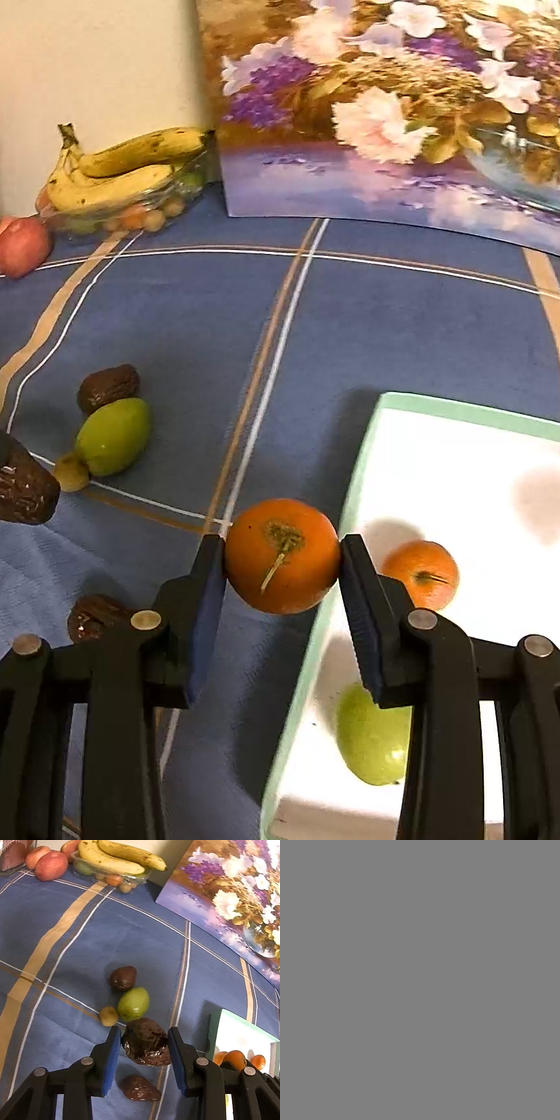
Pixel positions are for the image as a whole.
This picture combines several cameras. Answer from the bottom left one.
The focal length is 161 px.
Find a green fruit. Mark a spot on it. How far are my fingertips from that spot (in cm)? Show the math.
Where the fingertips would meet: at (141, 1029), depth ≈ 13.1 cm
Green fruit: at (134, 1003), depth ≈ 19.4 cm
Ahead = object depth − fingertip depth = 19.4 − 13.1 = 6.3 cm
Right of the fingertips ≈ -0.9 cm
Down from the fingertips ≈ -1.6 cm
Total distance = √(ahead² + right² + down²) = √(6.3² + (-0.9)² + (-1.6)²) = 6.6 cm
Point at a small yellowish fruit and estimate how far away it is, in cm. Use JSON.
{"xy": [108, 1016], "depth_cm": 18.9}
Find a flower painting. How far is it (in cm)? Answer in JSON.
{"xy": [258, 890], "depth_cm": 25.2}
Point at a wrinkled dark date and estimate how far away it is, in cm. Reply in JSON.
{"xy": [146, 1042], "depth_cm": 11.0}
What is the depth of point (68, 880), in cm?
27.2
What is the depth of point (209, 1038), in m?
0.25
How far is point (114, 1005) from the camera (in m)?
0.21
